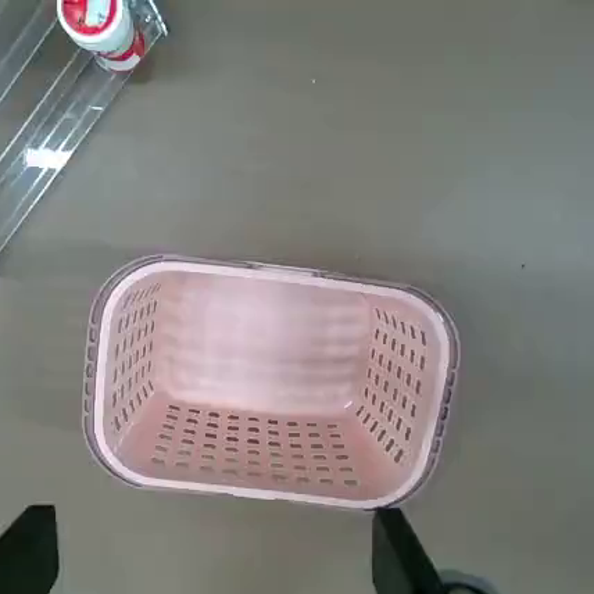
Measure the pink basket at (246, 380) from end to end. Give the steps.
Actual size ≈ 29.7 cm
Edges: (86, 364), (450, 400)
Apparent size = √((450 − 86)² + (400 − 364)²) = 366 px
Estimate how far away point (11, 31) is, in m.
0.53
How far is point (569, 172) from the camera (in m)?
0.57
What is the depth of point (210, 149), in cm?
56.6
